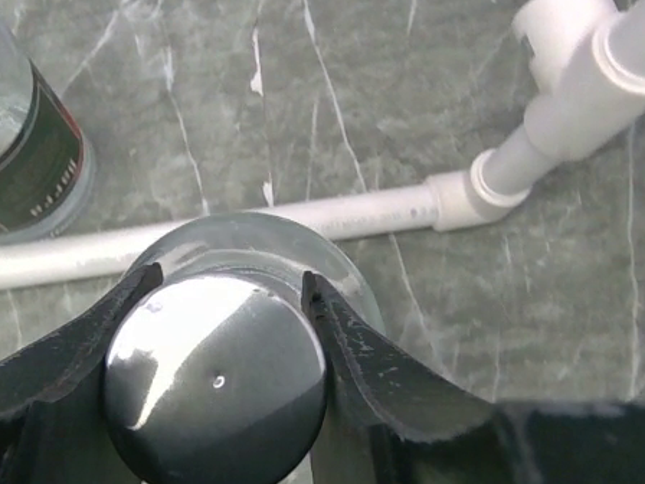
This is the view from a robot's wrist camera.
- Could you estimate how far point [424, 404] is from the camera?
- 7.6 cm
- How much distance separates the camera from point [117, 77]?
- 39.7 cm
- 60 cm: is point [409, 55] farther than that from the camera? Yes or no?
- No
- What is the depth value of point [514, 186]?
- 32.9 cm
